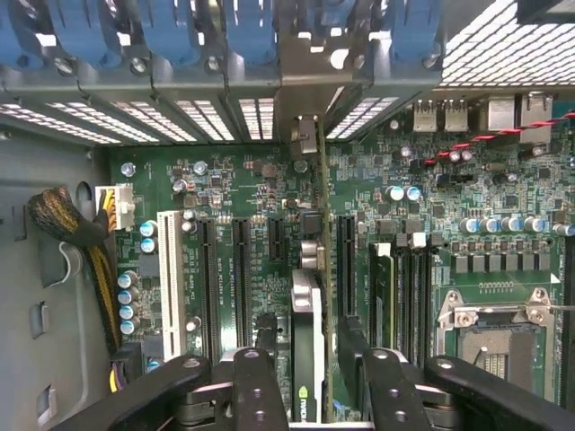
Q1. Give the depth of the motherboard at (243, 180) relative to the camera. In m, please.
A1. 0.208 m

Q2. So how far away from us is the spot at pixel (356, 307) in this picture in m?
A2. 0.215 m

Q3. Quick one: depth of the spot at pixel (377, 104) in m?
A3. 0.122 m

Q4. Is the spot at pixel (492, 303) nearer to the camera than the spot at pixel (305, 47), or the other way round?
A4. the spot at pixel (305, 47)

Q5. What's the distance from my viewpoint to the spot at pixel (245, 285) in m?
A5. 0.211 m

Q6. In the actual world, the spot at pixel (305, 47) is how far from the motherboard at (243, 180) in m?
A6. 0.117 m

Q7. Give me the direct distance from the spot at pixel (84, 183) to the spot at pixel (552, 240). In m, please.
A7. 0.279 m

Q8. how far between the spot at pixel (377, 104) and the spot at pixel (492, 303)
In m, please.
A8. 0.165 m

